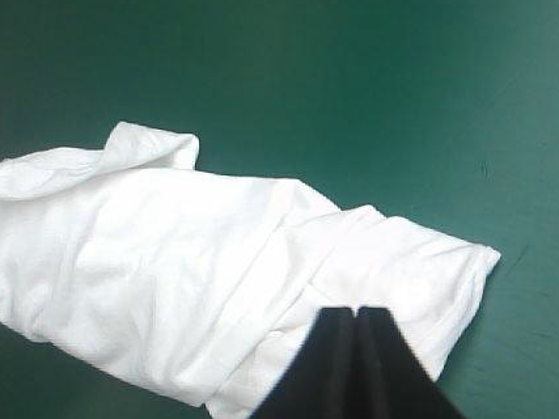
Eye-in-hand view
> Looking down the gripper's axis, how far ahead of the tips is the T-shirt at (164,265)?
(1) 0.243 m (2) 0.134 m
(1) 0.243 m
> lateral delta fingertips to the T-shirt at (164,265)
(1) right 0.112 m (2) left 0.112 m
(2) left 0.112 m
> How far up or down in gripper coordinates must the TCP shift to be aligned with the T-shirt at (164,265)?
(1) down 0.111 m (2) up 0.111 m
(1) down 0.111 m
